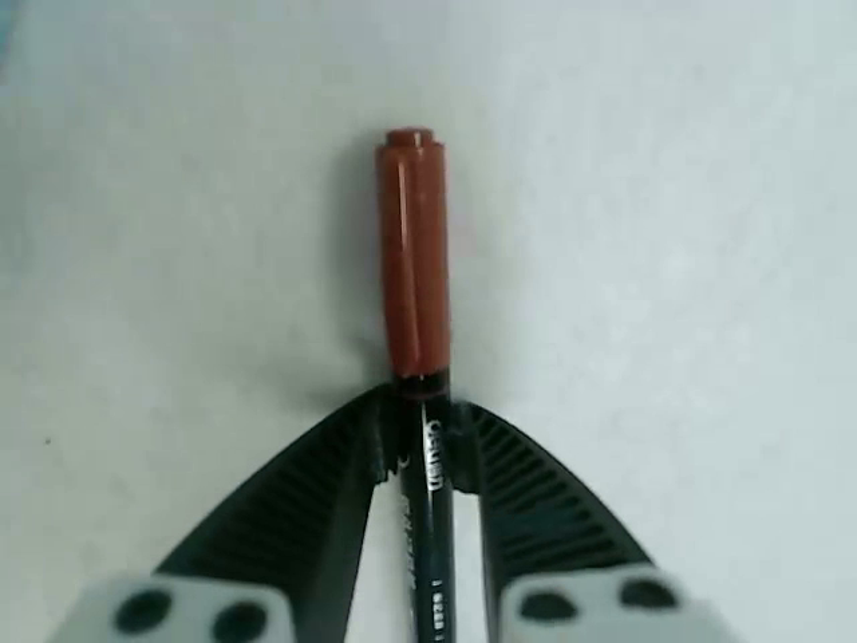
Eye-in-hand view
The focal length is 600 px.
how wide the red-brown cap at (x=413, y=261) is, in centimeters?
Close to 1.3 cm.
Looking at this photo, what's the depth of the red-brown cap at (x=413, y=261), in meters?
0.123 m.
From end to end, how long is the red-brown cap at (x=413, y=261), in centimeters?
It comes to about 5.0 cm.
